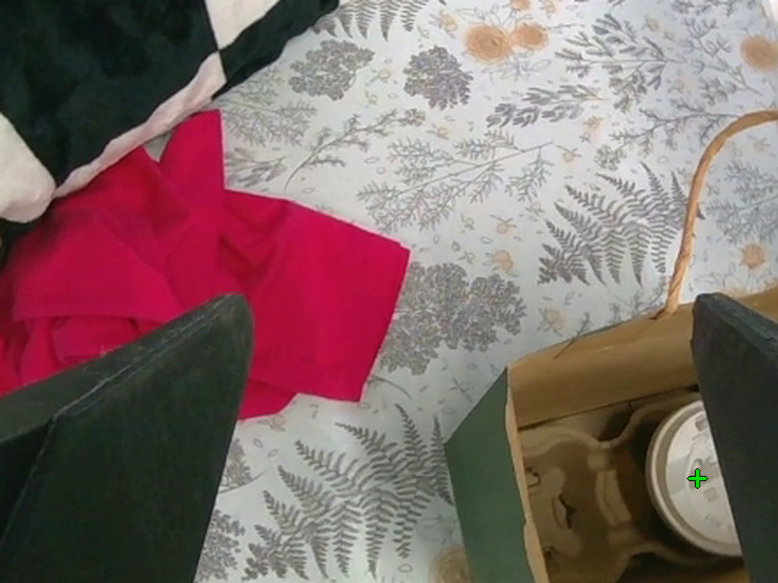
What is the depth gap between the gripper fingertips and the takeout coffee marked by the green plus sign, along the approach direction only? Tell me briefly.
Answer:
Roughly 3.1 in.
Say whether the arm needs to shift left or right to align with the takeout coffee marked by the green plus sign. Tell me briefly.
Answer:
Confirmed: right.
